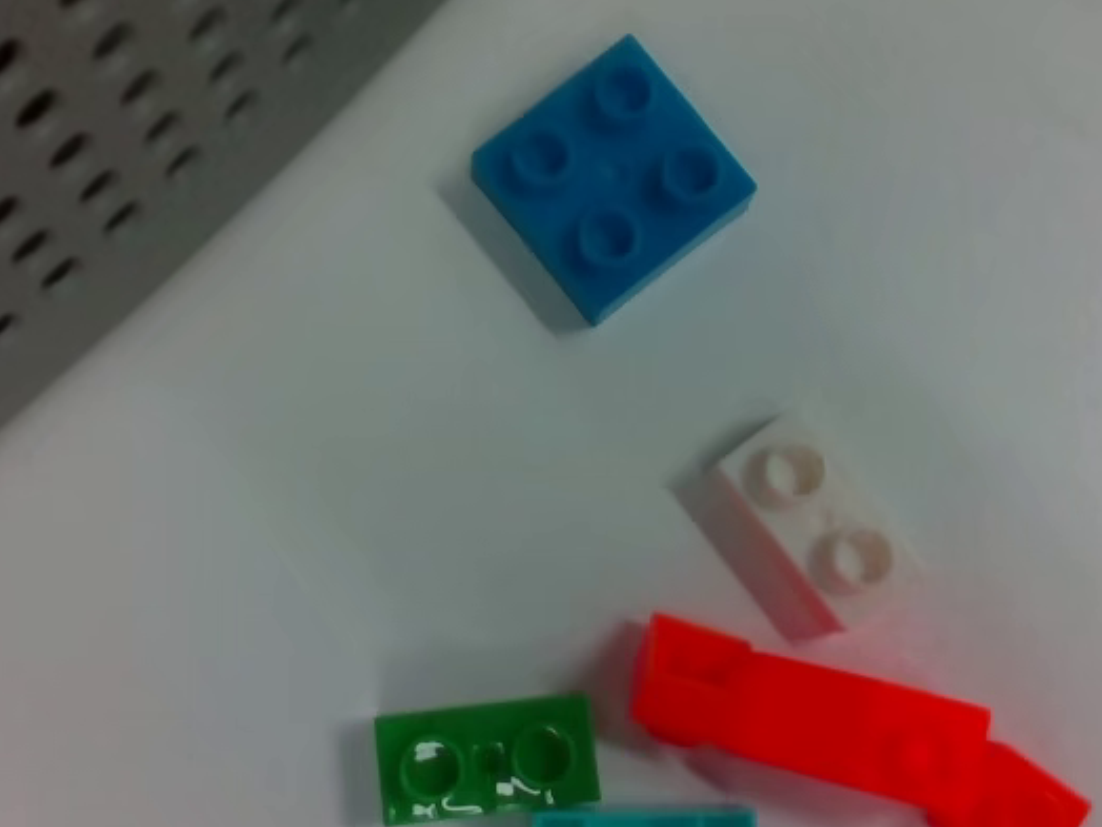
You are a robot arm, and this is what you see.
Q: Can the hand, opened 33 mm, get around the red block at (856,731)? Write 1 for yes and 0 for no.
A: 1
